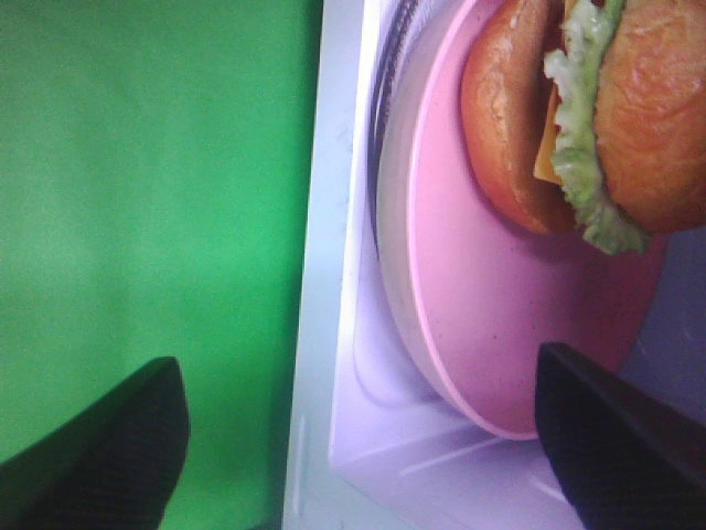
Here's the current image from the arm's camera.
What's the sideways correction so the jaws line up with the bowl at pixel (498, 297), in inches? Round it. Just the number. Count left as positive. -3
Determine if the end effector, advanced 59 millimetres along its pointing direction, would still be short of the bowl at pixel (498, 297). Yep
